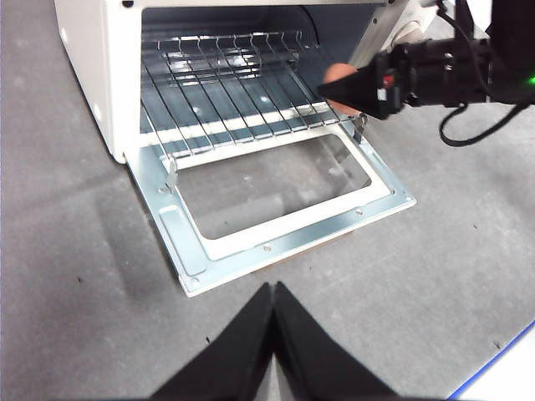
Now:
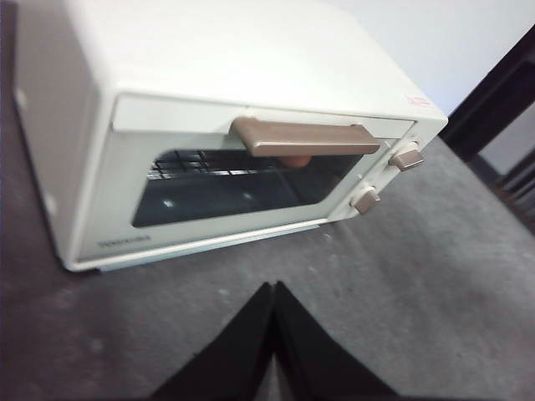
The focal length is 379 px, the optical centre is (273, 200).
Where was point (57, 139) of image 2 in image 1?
[90, 53]
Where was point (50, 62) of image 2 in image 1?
out of view
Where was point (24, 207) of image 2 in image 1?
[81, 123]
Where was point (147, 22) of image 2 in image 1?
out of view
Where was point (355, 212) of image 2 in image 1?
hidden
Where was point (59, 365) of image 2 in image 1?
[122, 231]
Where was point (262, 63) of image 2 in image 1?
out of view
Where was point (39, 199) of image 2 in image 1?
[92, 116]
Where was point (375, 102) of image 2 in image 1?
out of view
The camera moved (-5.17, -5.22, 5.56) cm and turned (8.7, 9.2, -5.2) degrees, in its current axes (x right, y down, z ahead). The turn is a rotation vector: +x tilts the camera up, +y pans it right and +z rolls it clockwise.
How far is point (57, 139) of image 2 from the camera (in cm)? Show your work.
Match in image 1: (90, 53)
Lens distortion: small
With the camera's turn undone = (90, 53) rotated by (-8.7, -9.2, 5.2) degrees = (33, 87)
Shift in y = 87 - 139 = -52 px
Pixels from centre = 87 - 200 = -113 px
Depth = (focal length * move down - pixels from centre * move ahead) / shift = (379 * (-5.22) - (-113) * 5.56) / (-52) = (-1978.38 - (-628.28)) / (-52) = -1350.1 / (-52) = 26.0 cm
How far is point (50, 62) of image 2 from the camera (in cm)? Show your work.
Match in image 1: out of view, so can't triangulate
Estimated depth ~ 25.7 cm
